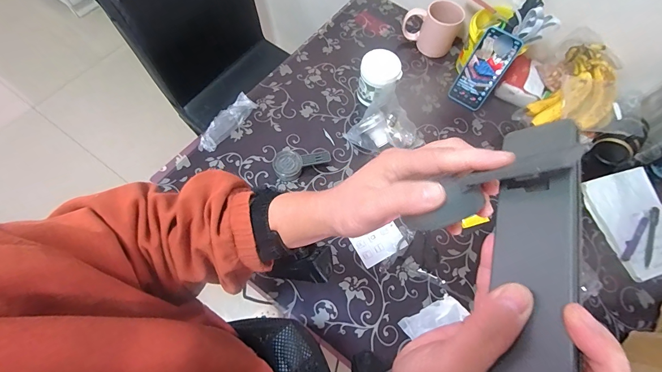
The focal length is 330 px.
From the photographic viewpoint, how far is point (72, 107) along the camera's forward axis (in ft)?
5.254

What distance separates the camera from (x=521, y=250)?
182mm

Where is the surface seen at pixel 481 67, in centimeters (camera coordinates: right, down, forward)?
(33.1, -26.1, 72.7)

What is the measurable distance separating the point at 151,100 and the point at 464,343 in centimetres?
179.2

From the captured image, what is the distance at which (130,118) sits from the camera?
1590mm

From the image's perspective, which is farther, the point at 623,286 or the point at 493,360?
the point at 623,286

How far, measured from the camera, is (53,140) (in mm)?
1605

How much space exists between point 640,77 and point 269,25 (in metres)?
1.080

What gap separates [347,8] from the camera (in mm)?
908

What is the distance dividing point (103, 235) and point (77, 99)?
1.761 meters

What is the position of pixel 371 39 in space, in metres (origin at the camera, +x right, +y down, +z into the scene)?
(0.107, -0.385, 0.870)

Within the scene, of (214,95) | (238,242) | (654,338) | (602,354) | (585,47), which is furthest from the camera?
(214,95)

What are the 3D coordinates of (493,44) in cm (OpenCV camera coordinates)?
(34.1, -29.6, 69.2)

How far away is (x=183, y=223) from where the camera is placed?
0.296 meters

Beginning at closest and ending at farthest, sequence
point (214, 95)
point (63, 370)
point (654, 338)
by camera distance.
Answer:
point (63, 370)
point (654, 338)
point (214, 95)

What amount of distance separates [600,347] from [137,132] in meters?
1.848

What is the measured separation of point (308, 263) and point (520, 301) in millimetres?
198

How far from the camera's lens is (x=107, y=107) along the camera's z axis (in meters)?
1.599

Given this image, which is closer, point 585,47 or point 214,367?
point 214,367

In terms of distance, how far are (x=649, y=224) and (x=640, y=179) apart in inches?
3.96

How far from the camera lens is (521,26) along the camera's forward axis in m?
0.686

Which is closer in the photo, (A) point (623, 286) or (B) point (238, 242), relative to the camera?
(B) point (238, 242)

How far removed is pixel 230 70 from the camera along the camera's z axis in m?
1.146
